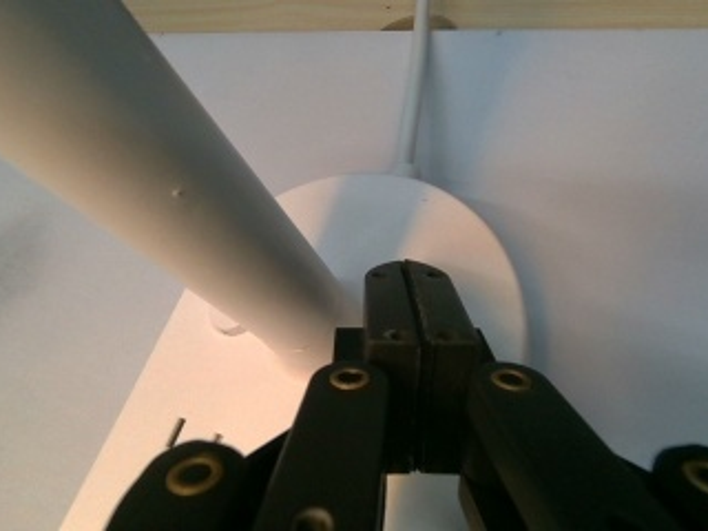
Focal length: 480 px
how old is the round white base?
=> can't tell from the photo
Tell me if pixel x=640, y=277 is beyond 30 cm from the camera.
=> no
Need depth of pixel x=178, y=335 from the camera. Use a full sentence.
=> The depth of pixel x=178, y=335 is 14.6 cm.
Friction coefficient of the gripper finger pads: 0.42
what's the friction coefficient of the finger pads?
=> 0.42
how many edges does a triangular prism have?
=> A triangular prism has nine edges.
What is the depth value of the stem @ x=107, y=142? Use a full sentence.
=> The z-distance from the camera to the stem @ x=107, y=142 is 5.2 cm.
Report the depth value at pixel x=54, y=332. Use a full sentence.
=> The range from the camera to pixel x=54, y=332 is 20.7 cm.
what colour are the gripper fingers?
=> black
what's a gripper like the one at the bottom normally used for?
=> grasping and holding objects
